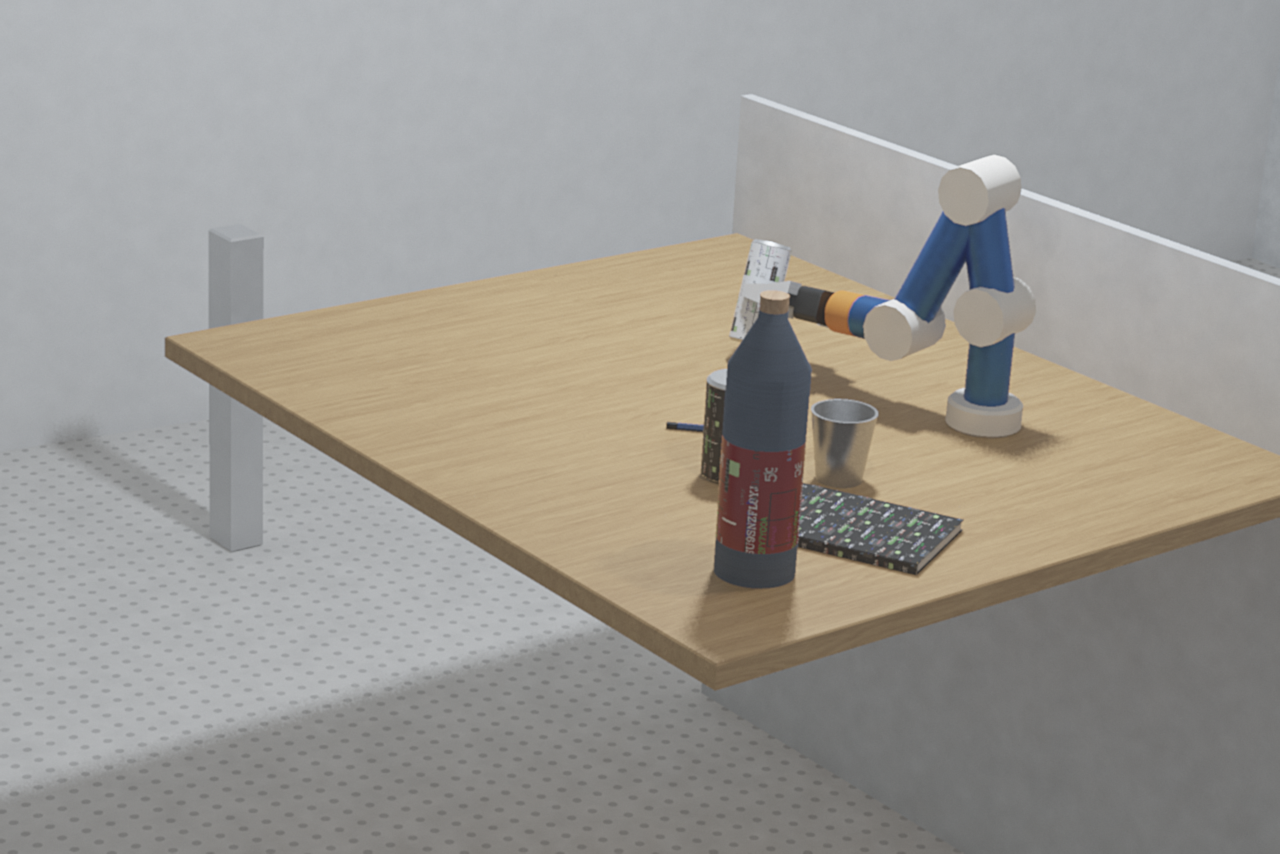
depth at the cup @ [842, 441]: 3.12 metres
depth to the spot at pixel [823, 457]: 3.14 metres
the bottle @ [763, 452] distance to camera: 2.82 metres
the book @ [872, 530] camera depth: 3.00 metres
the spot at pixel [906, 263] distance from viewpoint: 3.79 metres
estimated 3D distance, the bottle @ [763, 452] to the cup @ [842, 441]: 0.32 metres
